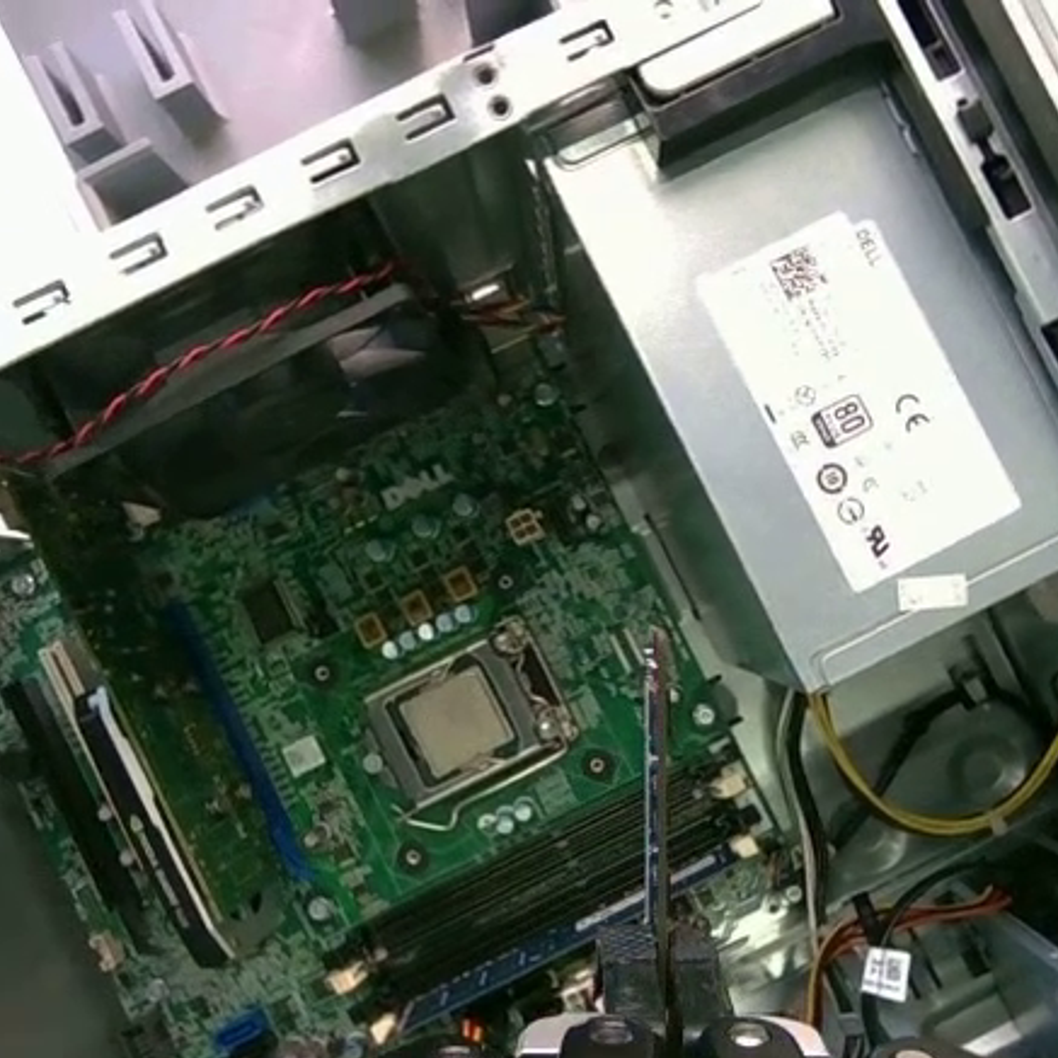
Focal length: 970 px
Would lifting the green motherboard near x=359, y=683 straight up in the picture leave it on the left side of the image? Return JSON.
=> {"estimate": "yes"}
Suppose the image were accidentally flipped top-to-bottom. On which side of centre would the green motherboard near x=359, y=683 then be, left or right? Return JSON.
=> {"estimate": "left"}
